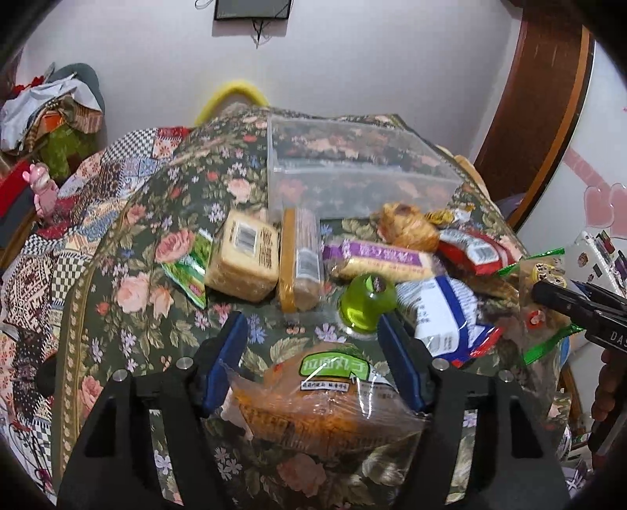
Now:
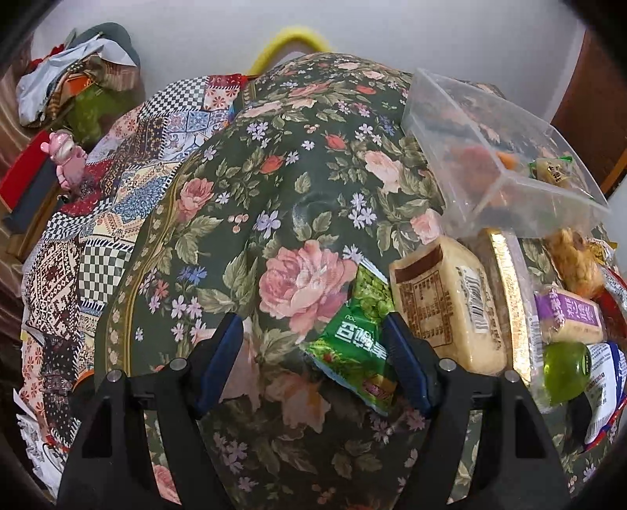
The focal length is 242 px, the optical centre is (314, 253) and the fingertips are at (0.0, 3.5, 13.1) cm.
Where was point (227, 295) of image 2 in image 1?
[143, 262]
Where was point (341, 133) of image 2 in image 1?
[217, 170]
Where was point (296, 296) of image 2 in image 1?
[171, 253]
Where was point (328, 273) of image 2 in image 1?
[189, 242]
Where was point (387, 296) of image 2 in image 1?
[208, 245]
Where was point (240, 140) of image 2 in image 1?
[162, 180]
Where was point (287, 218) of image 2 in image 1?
[175, 219]
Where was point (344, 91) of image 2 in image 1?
[232, 142]
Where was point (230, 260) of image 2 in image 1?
[147, 245]
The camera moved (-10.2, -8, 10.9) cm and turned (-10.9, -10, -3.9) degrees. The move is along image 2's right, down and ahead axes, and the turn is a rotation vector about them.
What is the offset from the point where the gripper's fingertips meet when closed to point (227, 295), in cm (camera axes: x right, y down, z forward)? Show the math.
Match in image 1: (143, 262)
Lens distortion: large, but it mostly cancels out here
Corrected for the turn = (143, 262) rotated by (10.9, 10, 3.9) degrees = (199, 208)
Disparity in y = 208 - 295 = -87 px
Pixels from centre = 208 - 253 = -45 px
Depth = (focal length × move down - pixels from centre × move ahead) / disparity = (242 × (-8) - (-45) × 10.9) / (-87) = (-1936 - (-490.5)) / (-87) = -1445.5 / (-87) = 16.6 cm
Right of the camera ≈ -6.3 cm
Down from the camera ≈ 3.1 cm
From the fingertips = (right, down, depth) - fingertips = (-6.3, 3.1, 16.6) - (0.0, 3.5, 13.1) = (-6.3, -0.4, 3.5) cm
Between the fingers? no
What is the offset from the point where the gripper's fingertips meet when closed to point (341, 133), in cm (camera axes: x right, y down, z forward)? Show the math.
Match in image 1: (217, 170)
Lens distortion: too large to triangulate
Estimated depth ≈ 20.5 cm
Right of the camera ≈ 2.5 cm
Down from the camera ≈ -11.1 cm
From the fingertips = (right, down, depth) - fingertips = (2.5, -11.1, 20.5) - (0.0, 3.5, 13.1) = (2.5, -14.6, 7.4) cm
Between the fingers? no
